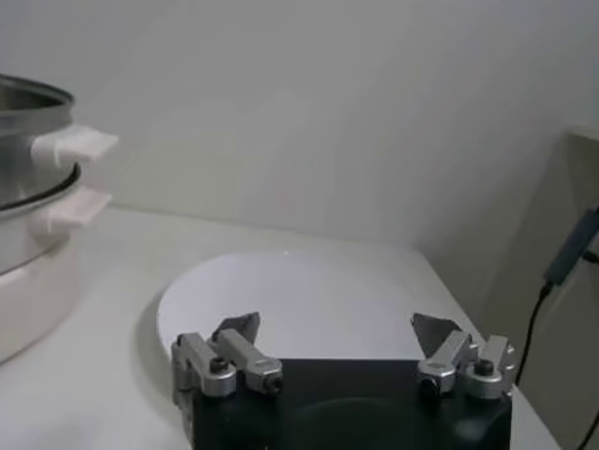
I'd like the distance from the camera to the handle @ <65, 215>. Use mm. 343mm
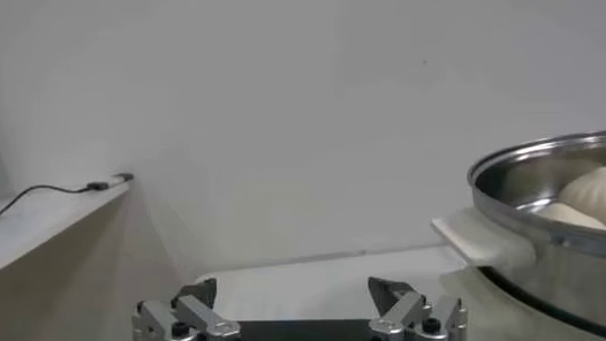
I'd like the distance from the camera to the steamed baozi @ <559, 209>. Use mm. 314mm
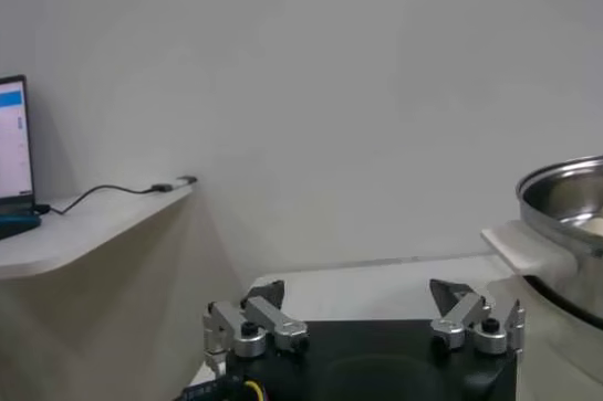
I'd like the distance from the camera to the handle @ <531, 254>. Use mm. 291mm
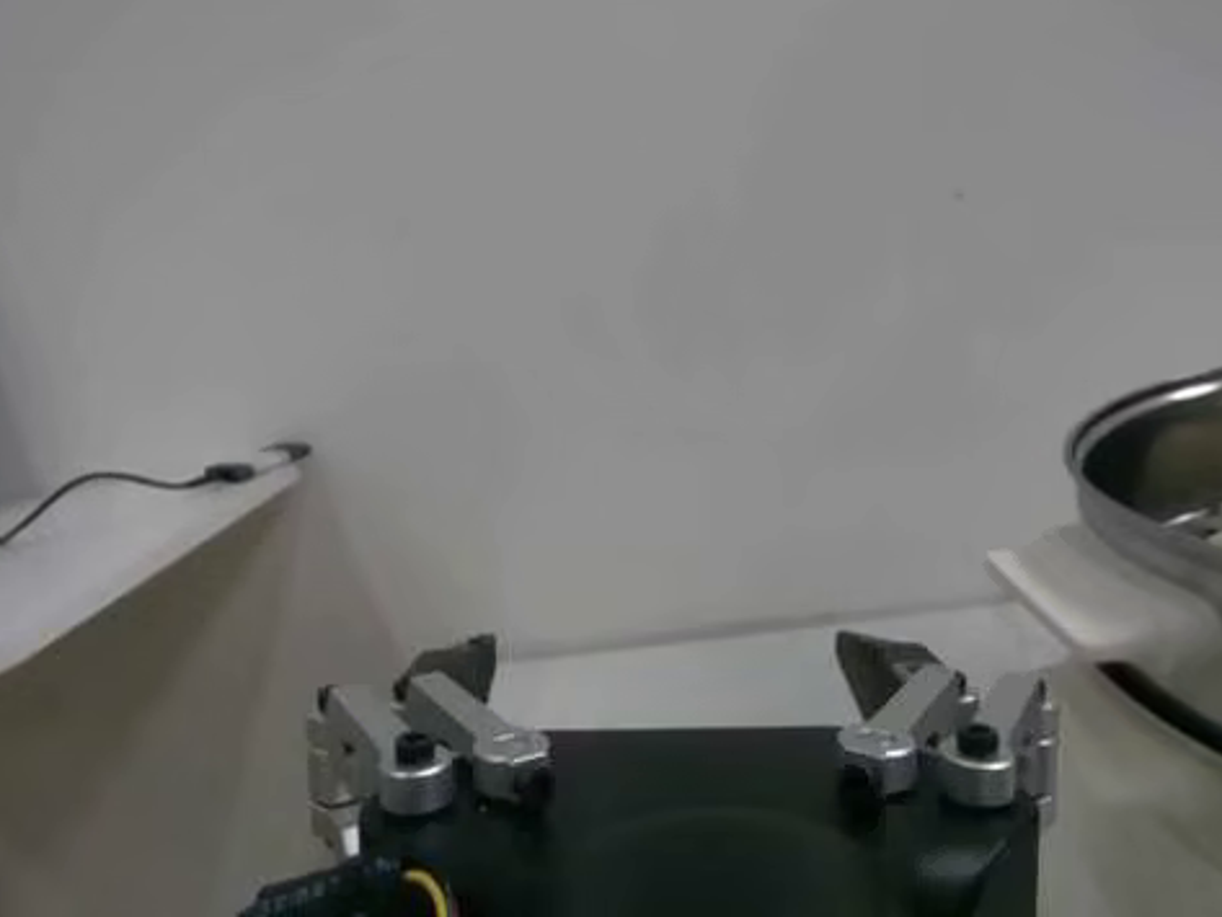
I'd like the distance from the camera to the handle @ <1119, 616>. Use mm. 281mm
